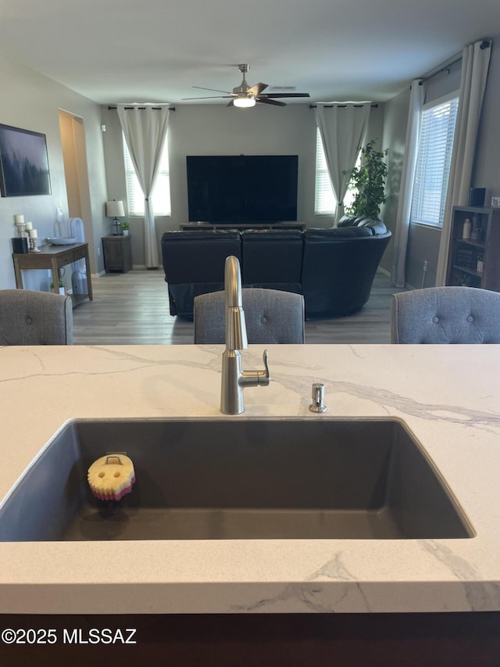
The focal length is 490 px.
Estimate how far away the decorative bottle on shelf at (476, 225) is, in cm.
423.0
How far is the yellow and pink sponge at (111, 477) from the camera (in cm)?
98.6
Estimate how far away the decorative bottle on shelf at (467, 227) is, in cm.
429.3
